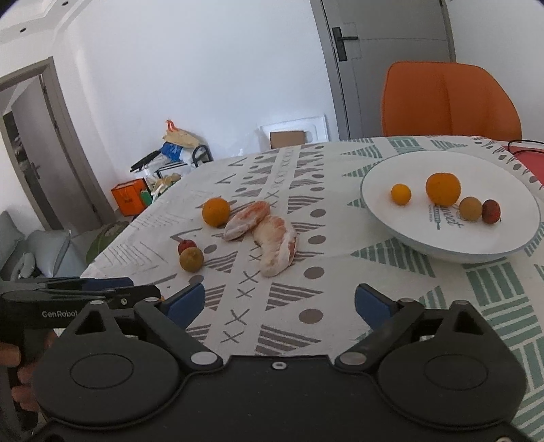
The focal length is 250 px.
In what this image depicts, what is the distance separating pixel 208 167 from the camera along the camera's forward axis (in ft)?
1.89

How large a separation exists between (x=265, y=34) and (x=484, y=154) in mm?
1561

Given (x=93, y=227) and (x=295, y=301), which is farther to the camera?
(x=93, y=227)

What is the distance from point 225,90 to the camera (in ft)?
5.28

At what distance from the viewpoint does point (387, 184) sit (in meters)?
0.28

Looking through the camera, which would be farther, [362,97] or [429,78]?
[362,97]

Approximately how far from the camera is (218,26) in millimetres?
1315

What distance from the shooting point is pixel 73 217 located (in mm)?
2249

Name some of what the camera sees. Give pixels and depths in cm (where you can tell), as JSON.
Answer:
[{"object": "orange chair", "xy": [449, 98], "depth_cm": 57.5}, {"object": "pomelo segments", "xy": [276, 244], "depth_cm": 25.2}, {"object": "white plate", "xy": [390, 224]}]

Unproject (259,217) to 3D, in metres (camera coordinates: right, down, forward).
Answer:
(-0.024, -0.009, 0.298)

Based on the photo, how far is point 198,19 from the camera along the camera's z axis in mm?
1288

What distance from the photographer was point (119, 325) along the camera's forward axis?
0.07 metres

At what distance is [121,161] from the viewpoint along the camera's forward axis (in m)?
2.17

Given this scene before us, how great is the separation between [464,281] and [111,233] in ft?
9.01

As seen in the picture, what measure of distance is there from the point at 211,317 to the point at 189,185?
1.175 feet

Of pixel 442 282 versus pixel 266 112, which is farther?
pixel 266 112

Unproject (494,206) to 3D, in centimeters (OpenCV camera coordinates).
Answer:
(22.2, -2.0, 19.2)

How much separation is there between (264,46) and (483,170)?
1620mm
